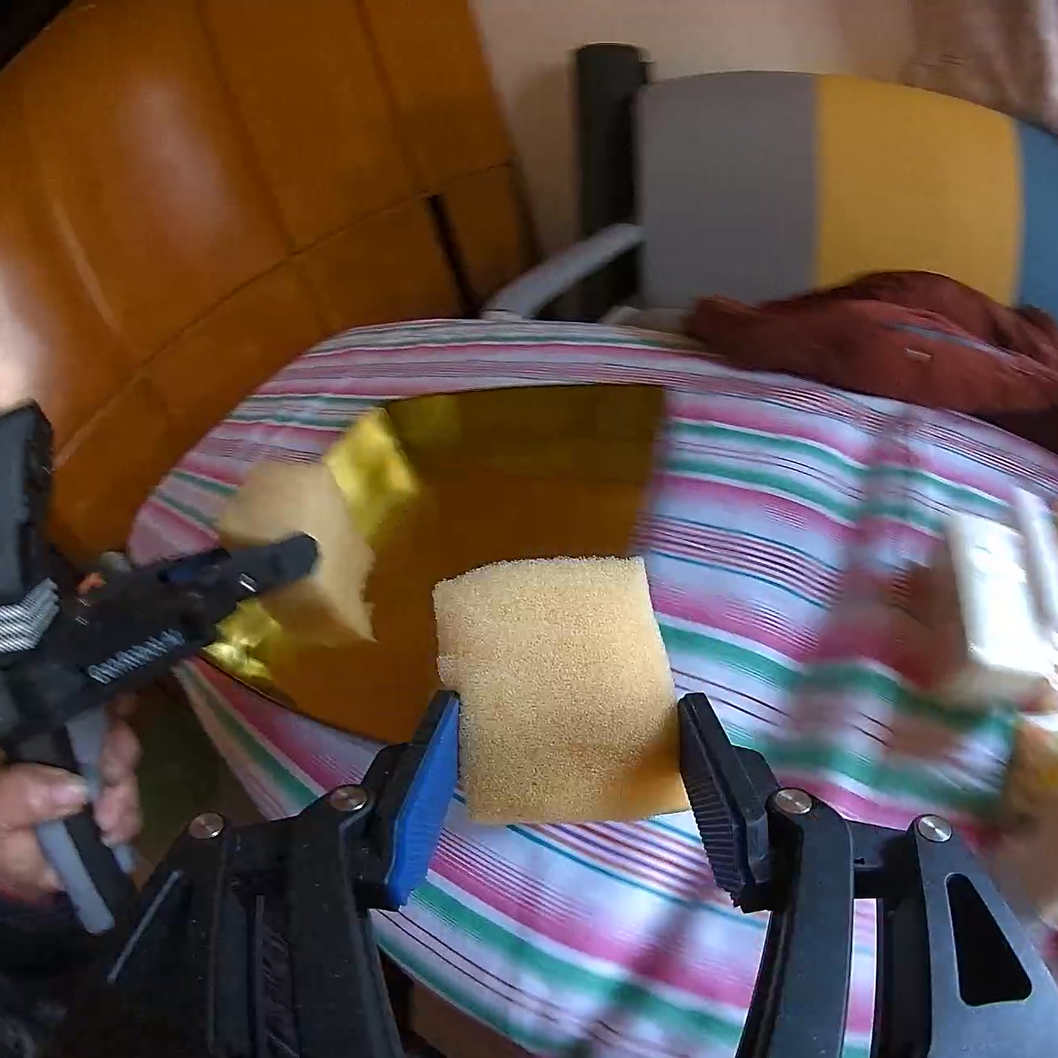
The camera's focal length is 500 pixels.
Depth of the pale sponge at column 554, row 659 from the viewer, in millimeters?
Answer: Roughly 117 millimeters.
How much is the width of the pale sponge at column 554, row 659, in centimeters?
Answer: Looks like 5.0 centimeters.
